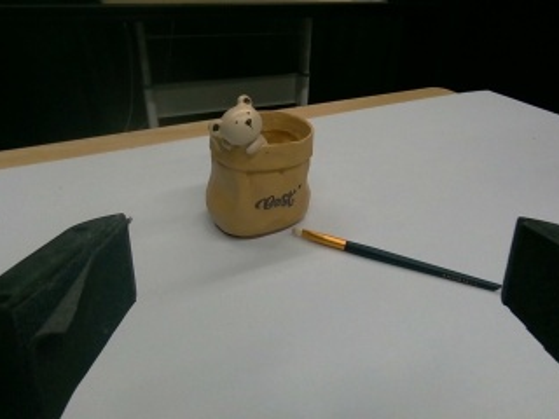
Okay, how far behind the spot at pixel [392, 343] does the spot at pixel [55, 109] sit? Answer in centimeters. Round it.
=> 126 centimeters
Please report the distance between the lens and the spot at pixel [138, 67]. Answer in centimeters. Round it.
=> 154 centimeters
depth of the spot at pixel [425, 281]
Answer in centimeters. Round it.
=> 26 centimeters
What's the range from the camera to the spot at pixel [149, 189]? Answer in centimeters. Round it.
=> 35 centimeters
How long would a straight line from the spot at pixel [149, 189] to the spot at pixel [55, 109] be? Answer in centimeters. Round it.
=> 141 centimeters
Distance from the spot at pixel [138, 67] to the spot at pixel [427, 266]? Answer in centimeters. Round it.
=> 157 centimeters
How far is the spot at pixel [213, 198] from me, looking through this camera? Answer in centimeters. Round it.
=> 29 centimeters
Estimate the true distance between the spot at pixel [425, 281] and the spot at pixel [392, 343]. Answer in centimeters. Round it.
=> 6 centimeters
